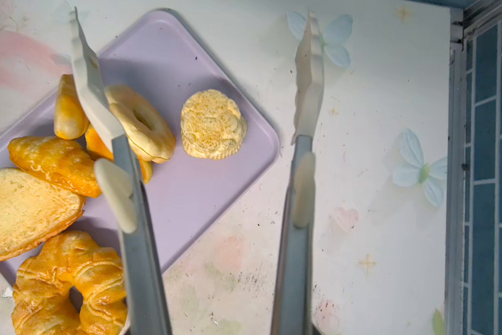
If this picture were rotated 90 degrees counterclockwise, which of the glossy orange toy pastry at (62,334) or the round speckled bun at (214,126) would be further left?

the round speckled bun

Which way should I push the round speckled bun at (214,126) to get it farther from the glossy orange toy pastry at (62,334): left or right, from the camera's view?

right

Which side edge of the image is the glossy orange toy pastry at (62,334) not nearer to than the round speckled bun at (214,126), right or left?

right

